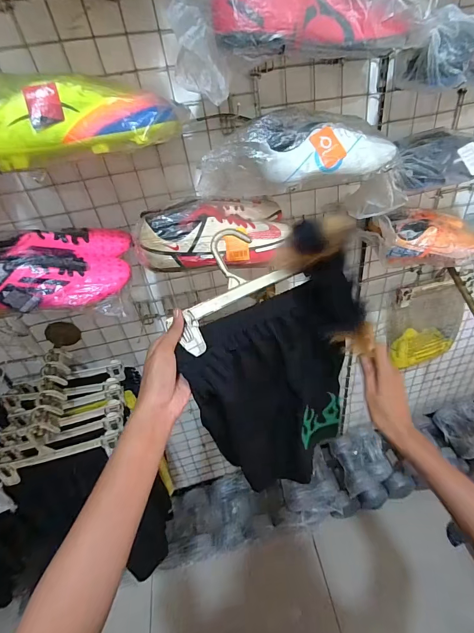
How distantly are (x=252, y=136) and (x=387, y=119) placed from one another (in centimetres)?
35.1

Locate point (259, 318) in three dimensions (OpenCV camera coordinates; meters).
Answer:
(0.032, 0.000, 0.446)

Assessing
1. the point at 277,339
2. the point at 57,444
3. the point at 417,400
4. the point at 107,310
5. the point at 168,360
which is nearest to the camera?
the point at 168,360

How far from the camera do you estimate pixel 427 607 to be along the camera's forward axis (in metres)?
1.151

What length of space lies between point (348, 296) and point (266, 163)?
24.8cm

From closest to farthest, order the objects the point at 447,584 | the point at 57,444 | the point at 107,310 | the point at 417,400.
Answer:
the point at 107,310 < the point at 57,444 < the point at 447,584 < the point at 417,400

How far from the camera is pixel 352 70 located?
56.9cm

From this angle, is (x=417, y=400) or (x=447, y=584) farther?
(x=417, y=400)

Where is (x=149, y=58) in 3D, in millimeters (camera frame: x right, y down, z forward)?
(-144, -429, 520)

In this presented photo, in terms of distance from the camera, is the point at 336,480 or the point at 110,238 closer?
the point at 110,238

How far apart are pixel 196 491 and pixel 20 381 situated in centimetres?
82.3

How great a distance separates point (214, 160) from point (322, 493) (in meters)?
1.242

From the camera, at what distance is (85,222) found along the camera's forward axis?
673 millimetres

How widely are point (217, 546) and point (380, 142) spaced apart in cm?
142.6

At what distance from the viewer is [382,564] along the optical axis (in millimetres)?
1258

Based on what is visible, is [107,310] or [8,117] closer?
[8,117]

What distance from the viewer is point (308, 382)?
568mm

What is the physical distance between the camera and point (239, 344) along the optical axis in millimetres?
447

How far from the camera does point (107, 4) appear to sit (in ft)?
1.532

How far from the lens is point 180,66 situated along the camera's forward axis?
1.463ft

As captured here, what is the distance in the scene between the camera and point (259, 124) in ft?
1.597

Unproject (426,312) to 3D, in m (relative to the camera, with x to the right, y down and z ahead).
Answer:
(0.590, -0.018, 0.995)

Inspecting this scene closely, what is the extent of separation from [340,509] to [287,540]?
9.20 inches
